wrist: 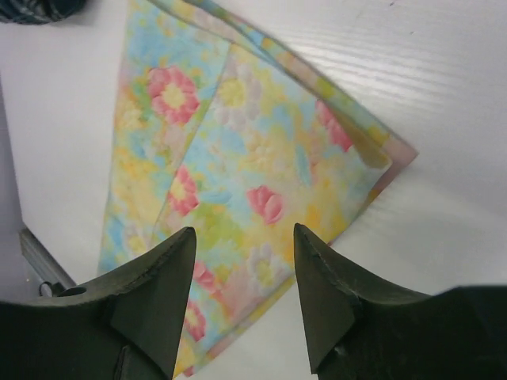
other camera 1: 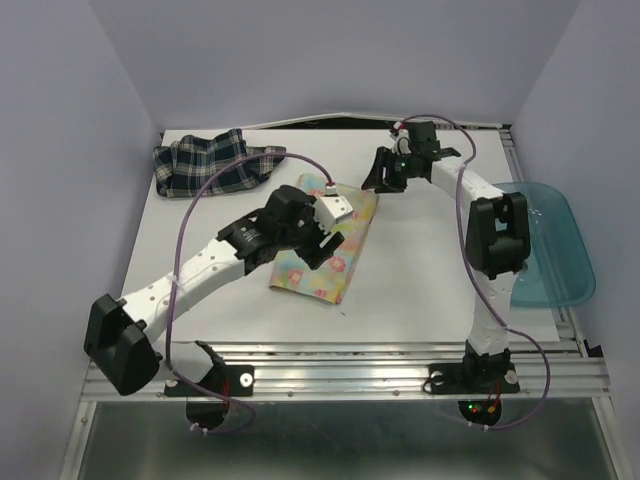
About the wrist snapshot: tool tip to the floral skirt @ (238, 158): 99 millimeters
